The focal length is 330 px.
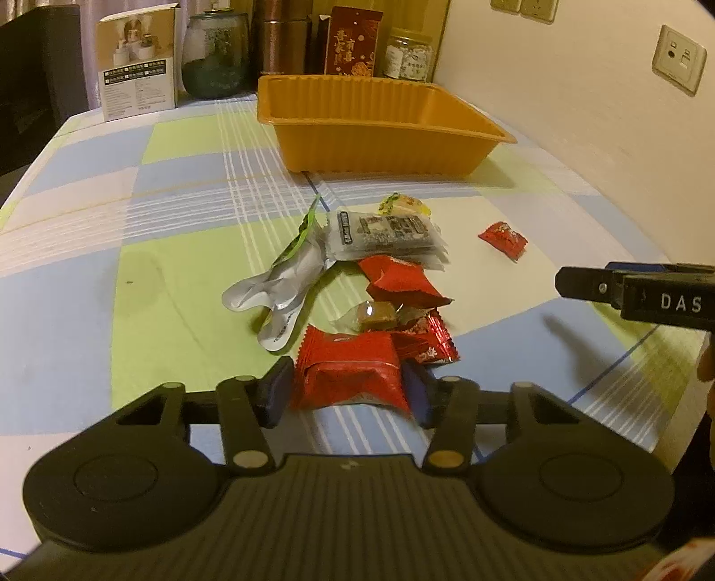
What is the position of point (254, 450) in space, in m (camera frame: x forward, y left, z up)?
(0.064, 0.020, -0.036)

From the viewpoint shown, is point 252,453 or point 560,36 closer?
point 252,453

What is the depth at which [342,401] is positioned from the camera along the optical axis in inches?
6.21

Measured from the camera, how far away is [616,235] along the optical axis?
0.335 metres

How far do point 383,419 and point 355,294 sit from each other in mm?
85

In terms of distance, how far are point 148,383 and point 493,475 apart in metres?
0.168

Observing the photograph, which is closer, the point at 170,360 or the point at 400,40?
the point at 170,360

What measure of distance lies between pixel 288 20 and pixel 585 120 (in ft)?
1.747

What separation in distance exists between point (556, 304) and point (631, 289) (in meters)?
0.111

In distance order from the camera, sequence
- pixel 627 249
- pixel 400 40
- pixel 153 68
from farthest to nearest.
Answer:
pixel 400 40 → pixel 153 68 → pixel 627 249

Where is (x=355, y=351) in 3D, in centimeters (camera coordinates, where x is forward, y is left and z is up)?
(14.6, -0.3, -3.0)

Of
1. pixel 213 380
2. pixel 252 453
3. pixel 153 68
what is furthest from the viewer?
pixel 153 68

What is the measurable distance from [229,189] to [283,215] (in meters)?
0.067

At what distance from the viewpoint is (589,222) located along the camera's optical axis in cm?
34.1

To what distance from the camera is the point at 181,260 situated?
0.707 ft

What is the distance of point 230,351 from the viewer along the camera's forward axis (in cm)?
17.2

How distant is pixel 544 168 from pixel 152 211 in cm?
52.2

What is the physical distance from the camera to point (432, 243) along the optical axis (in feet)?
0.753

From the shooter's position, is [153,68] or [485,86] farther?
[485,86]

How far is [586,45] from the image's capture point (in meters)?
0.341

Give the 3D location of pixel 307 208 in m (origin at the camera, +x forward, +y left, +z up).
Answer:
(0.278, 0.036, 0.063)

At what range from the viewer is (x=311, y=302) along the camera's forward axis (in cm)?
20.6

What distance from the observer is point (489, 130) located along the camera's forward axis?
33.8 cm
